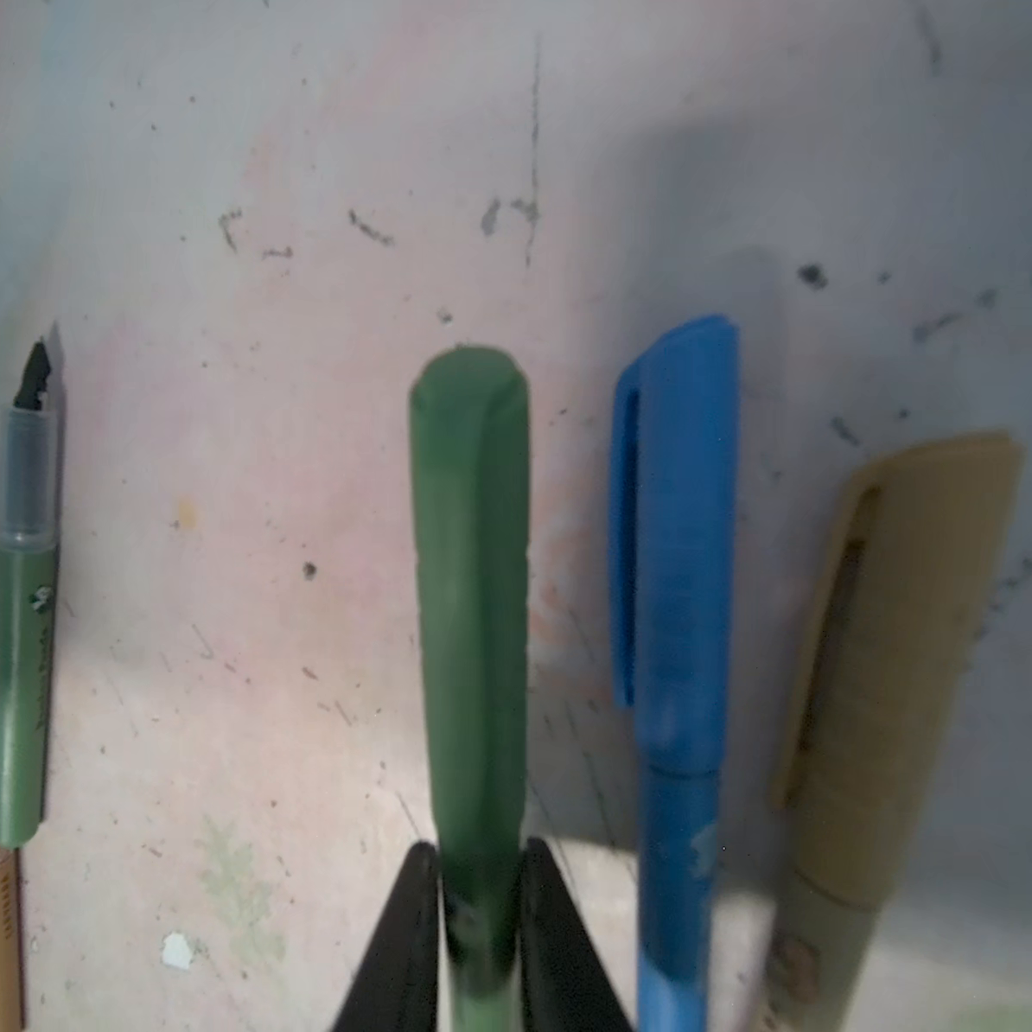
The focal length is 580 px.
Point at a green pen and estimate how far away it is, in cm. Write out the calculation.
Pixel: (26, 511)
Edges: (15, 847), (33, 347)
Size in the image = sqrt((33 - 15)^2 + (847 - 347)^2) = 500 px
Actual size: about 12.3 cm
Depth = focal length * actual size / size in the image = 580 * 12.3 / 500 = 14.3 cm
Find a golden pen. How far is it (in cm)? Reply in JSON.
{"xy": [942, 554], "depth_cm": 6.9}
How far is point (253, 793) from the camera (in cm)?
13.2
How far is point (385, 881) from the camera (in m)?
0.12
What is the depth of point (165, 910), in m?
0.15
